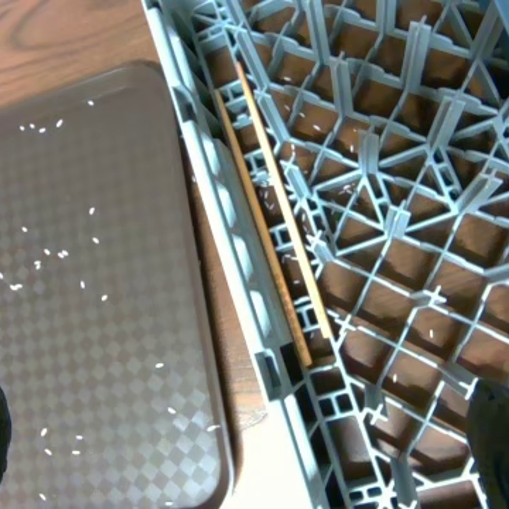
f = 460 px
How far into the scene is the brown tray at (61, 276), counting from the camera? Roughly is fine. Tell me briefly.
434 mm or so.

How far to the side of the end effector does the brown tray lie? Roughly is fine. Answer in a sentence.
It's 166 mm left.

